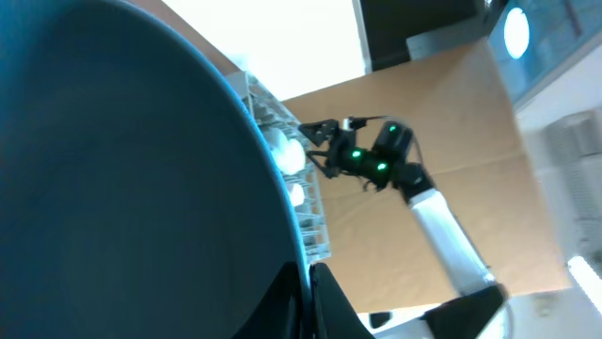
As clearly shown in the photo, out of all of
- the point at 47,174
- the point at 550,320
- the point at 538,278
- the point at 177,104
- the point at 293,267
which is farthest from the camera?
the point at 550,320

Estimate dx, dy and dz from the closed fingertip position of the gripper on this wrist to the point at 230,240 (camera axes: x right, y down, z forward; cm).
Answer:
(-2.7, -0.7, 2.0)

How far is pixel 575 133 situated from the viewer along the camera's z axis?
3.054m

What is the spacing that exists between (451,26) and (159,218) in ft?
4.224

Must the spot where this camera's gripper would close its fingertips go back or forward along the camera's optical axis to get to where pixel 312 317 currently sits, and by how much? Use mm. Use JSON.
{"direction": "back", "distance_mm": 22}

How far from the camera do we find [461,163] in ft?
3.447

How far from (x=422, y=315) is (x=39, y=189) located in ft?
1.739

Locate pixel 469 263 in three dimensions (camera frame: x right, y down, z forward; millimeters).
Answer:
(270, 150, 493)

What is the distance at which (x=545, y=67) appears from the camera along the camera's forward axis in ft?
7.706

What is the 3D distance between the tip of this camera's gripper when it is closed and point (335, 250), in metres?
1.052

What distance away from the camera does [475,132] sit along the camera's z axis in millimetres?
1046

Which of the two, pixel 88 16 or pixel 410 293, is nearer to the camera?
pixel 88 16

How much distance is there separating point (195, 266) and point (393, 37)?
45.89 inches

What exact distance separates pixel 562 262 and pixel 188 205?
3.977ft

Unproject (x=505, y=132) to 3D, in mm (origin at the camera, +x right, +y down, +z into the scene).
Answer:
(680, -129, 1020)

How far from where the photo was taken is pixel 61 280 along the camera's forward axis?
0.136 metres

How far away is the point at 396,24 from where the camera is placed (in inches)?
40.53

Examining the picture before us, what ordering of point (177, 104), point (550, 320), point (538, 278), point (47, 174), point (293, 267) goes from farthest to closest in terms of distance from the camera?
point (550, 320) → point (538, 278) → point (47, 174) → point (177, 104) → point (293, 267)

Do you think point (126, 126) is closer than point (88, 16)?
No

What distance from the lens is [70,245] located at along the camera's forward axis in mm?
137

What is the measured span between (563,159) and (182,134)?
13.693ft

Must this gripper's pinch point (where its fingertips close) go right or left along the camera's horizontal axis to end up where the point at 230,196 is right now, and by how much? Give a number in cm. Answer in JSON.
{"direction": "left", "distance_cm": 2.6}

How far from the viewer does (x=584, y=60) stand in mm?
1751

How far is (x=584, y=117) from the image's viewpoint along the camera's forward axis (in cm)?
292.1

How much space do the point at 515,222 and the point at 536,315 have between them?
2909 millimetres

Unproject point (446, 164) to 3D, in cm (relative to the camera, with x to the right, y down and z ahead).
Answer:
(49.8, -2.2, 106.4)

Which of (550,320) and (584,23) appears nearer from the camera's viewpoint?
(584,23)
